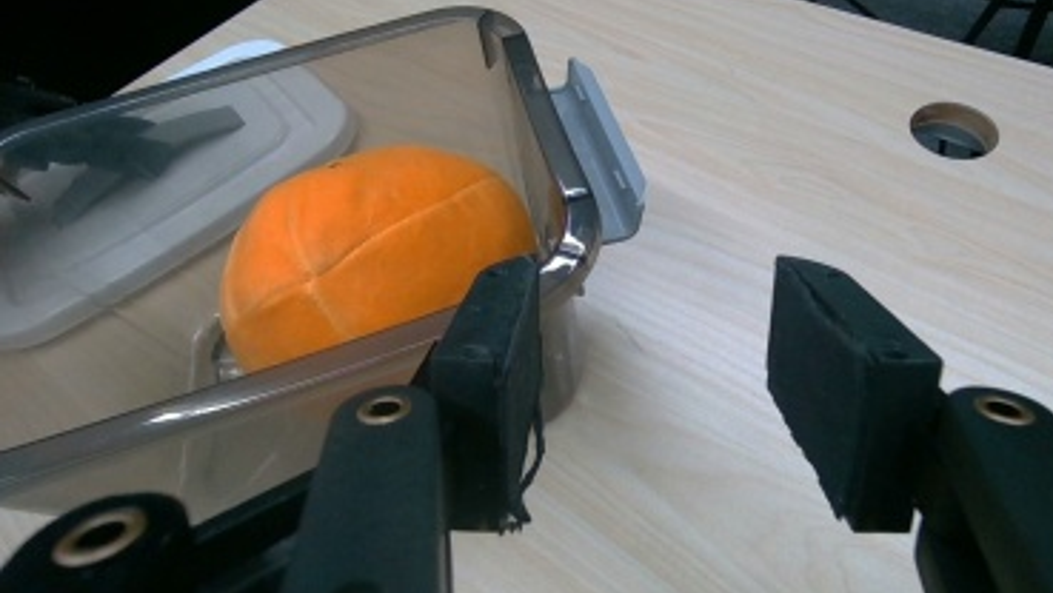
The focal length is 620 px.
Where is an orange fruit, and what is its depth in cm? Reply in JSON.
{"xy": [366, 240], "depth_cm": 19.7}
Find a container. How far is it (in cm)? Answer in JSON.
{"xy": [104, 218], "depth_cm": 27.8}
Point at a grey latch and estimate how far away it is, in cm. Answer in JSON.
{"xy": [594, 132], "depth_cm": 24.7}
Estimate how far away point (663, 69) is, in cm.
42.9
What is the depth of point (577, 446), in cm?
28.4
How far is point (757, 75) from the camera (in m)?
0.416
